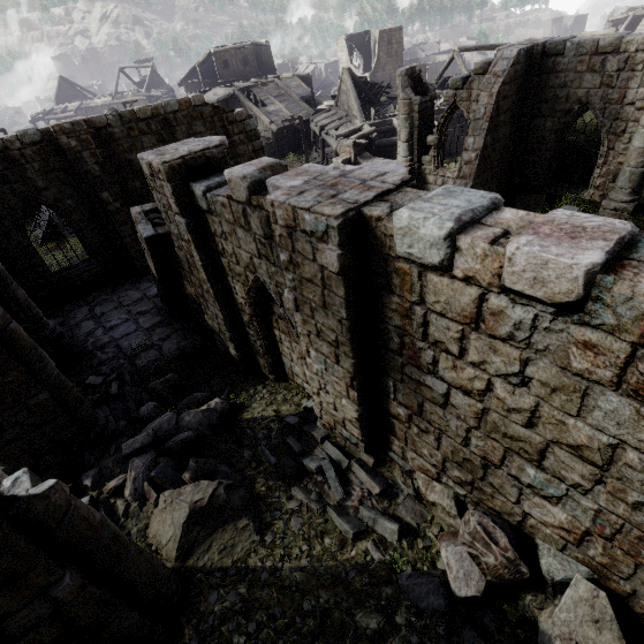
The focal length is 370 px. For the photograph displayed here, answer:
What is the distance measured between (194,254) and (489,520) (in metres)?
7.19

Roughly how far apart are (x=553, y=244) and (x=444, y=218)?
2.95ft

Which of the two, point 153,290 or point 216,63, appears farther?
point 216,63

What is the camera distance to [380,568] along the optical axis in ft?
16.9

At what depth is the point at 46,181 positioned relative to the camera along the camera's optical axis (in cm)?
1402

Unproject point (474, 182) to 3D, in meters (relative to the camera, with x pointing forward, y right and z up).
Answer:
(14.51, 5.98, 5.44)

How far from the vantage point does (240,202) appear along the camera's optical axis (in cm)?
592

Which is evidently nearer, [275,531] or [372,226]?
[372,226]

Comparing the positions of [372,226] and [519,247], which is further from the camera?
[372,226]

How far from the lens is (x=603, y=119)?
13114 mm

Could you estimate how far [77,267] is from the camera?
51.8 ft

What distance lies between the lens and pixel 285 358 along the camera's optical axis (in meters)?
8.90

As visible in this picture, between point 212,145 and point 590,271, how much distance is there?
273 inches

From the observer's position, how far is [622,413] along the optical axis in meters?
2.82

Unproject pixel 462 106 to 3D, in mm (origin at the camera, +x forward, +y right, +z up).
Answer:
(16579, 6270, 9550)

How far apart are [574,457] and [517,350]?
120 centimetres

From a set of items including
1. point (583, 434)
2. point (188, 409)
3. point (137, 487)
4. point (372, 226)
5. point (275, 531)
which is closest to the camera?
point (583, 434)

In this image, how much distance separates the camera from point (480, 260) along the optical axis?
10.3 feet

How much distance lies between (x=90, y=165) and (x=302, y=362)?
40.4ft

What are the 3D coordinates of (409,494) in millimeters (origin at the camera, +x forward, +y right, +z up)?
(5889, 1434, -2827)

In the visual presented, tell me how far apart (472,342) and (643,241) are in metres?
1.52

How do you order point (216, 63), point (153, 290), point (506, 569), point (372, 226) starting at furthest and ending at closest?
point (216, 63) > point (153, 290) > point (506, 569) > point (372, 226)

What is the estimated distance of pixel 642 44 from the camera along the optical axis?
11.5 m
